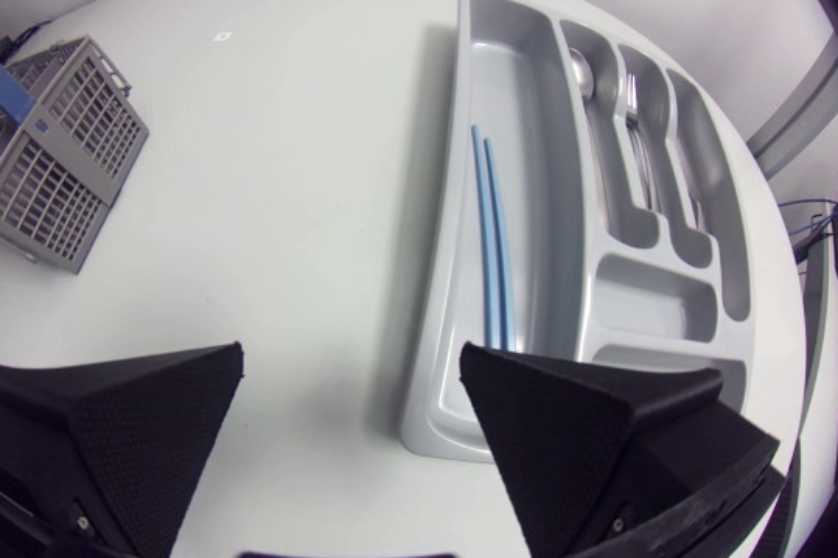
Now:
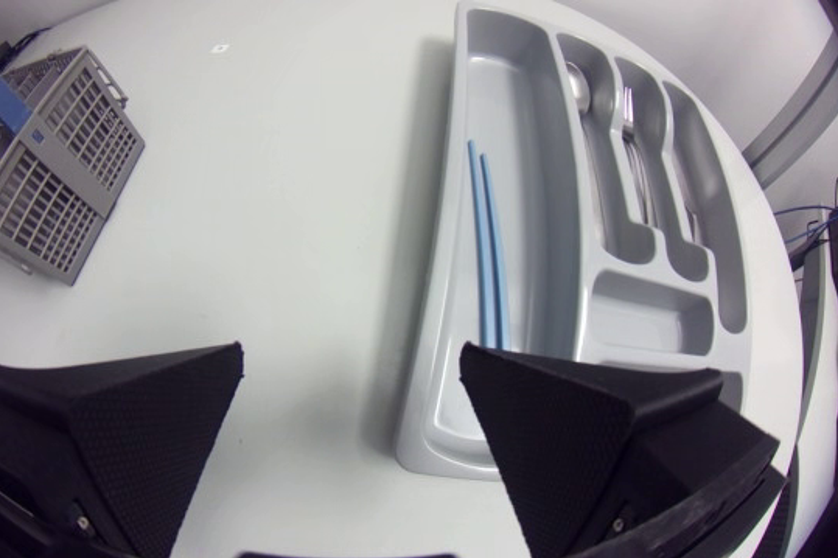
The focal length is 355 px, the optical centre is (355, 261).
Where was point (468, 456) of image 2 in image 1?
[474, 438]
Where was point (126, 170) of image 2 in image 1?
[130, 157]
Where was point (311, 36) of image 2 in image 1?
[313, 24]
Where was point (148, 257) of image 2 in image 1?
[152, 245]
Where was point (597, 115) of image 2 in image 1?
[601, 102]
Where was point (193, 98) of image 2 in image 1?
[195, 87]
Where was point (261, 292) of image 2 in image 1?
[266, 279]
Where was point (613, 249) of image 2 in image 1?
[617, 233]
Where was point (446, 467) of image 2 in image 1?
[453, 449]
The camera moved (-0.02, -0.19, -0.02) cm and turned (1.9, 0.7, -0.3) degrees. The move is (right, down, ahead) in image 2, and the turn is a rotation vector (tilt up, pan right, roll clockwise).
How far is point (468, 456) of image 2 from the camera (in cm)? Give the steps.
In image 1: (474, 438)
Lens distortion: too large to triangulate
Estimated depth ≈ 15.4 cm
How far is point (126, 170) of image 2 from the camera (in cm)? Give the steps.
In image 1: (130, 157)
Lens distortion: too large to triangulate
Estimated depth ≈ 24.5 cm
